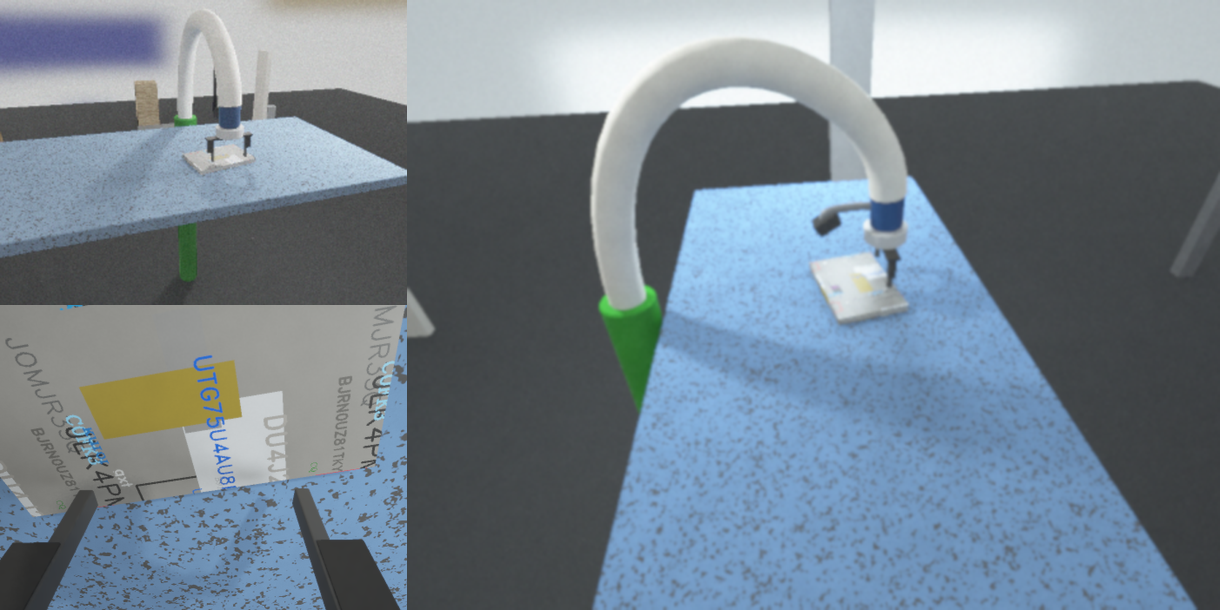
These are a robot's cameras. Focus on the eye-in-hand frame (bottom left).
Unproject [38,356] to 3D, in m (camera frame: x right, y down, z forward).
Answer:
(-0.058, -0.036, 0.098)

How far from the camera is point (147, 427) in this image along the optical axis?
4.54 inches

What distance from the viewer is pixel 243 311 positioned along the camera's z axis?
87mm

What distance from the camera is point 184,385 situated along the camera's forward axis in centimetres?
10.3

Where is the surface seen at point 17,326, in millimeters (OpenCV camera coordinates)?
(-62, -44, 92)

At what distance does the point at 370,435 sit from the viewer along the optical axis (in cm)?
11.5

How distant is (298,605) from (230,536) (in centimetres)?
11.0

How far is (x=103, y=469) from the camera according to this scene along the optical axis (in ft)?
0.426

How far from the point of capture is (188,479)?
0.133 metres

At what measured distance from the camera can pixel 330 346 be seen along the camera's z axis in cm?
9.3

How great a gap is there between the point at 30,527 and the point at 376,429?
196 millimetres

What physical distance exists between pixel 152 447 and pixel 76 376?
0.040 m

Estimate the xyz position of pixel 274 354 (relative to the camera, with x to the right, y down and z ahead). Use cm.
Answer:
(2.6, -3.7, 9.5)

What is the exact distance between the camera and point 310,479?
148 millimetres

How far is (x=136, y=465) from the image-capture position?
0.128 meters
